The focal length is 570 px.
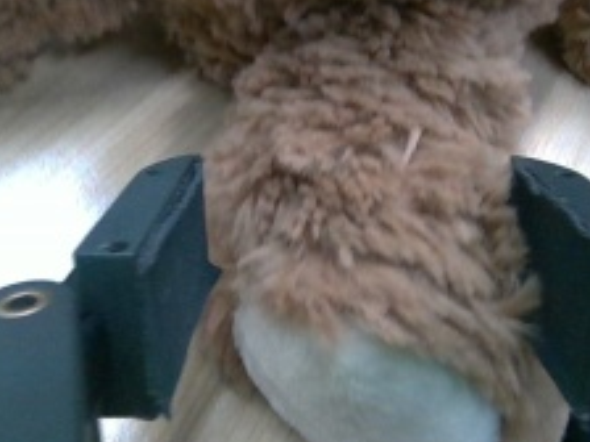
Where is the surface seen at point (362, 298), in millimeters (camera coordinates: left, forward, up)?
(-10, 83, -11)

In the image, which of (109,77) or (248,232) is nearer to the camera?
(248,232)

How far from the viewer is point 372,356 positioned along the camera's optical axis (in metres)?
0.087

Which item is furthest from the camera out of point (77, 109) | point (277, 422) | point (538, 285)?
point (77, 109)

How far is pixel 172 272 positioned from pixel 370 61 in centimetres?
5.4

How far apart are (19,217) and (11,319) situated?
70 millimetres

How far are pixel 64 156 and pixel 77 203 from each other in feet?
0.045

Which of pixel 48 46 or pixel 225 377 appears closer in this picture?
pixel 225 377

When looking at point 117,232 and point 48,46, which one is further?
point 48,46

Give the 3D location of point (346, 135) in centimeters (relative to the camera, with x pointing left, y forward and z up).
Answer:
(-0.9, 9.7, 1.5)

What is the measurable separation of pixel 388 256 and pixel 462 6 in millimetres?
58

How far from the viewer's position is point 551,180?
0.090 m

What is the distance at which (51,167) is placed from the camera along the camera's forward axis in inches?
5.53

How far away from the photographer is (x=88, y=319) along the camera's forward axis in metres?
0.074

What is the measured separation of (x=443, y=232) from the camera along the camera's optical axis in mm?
87

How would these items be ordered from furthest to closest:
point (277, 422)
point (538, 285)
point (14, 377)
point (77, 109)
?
1. point (77, 109)
2. point (277, 422)
3. point (538, 285)
4. point (14, 377)

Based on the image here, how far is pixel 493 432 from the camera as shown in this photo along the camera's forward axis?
3.64 inches

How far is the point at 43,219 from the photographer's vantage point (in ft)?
0.439

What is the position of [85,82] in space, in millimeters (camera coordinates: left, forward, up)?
(56, 154, 37)

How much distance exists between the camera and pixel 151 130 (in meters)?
0.152

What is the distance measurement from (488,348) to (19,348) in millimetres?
63

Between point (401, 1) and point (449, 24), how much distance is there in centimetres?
1.0

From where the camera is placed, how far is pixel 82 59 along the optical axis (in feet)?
0.516
